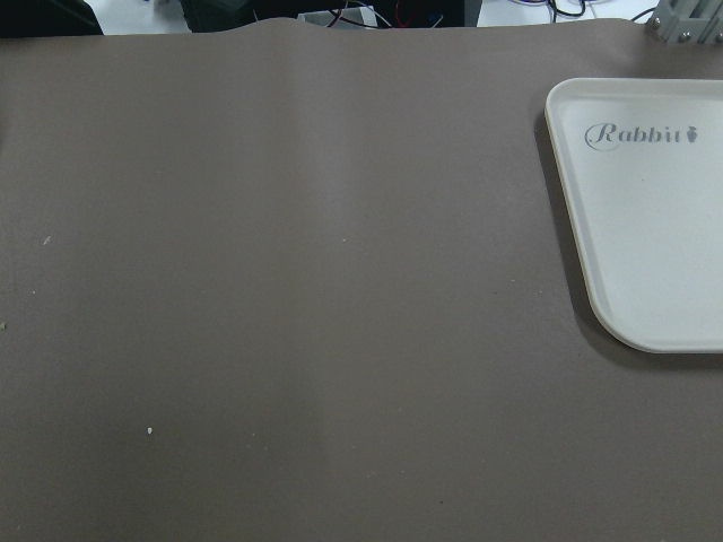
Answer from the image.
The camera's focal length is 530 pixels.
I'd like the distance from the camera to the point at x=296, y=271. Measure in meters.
0.329 meters
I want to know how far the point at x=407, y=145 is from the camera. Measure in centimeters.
38.3 centimeters
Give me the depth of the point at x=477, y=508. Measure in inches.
10.4 inches
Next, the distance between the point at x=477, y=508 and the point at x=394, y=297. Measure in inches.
4.9 inches
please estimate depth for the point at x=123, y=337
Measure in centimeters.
30.6 centimeters
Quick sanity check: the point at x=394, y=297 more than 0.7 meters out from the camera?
no
